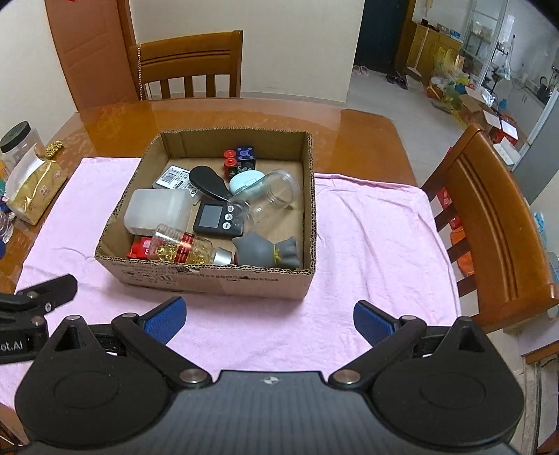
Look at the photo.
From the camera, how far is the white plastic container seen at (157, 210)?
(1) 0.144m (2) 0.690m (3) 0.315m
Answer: (3) 0.315m
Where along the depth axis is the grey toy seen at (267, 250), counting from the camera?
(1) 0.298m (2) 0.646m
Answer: (1) 0.298m
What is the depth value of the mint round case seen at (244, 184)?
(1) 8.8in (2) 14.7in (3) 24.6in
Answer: (2) 14.7in
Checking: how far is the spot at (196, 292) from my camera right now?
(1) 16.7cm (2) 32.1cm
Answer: (2) 32.1cm
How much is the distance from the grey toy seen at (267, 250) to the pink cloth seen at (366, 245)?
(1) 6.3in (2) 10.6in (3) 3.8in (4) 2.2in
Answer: (1) 6.3in
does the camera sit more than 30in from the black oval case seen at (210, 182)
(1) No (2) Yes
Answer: (1) No
